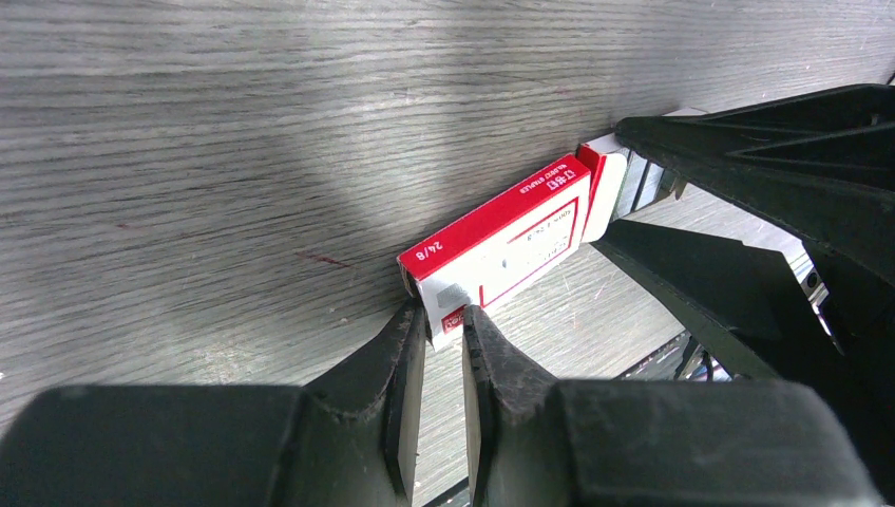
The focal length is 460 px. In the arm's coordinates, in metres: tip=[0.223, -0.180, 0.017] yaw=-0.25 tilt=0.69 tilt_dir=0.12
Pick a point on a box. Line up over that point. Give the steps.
Box: at (495, 250)
Where the gripper would land: (439, 311)
Offset right in the image ≈ 0.016 m
Offset up in the image ≈ 0.023 m
Image right, in the arm's axes = (cos(yaw), sin(yaw)) = (cos(-0.25), sin(-0.25)) = (0.969, -0.247)
Image up, in the arm's axes = (-sin(yaw), cos(yaw)) = (0.247, 0.969)
Move = offset right * image right + offset up * image up = 0.016 * (0.969, -0.247) + 0.023 * (0.247, 0.969) = (0.021, 0.018) m
Goal = tip + move = (0.223, -0.180) + (0.021, 0.018) = (0.244, -0.162) m
Length of the move = sqrt(0.021^2 + 0.018^2) = 0.028 m
Lined up already (within 0.02 m)? 0.028 >= 0.02, so no
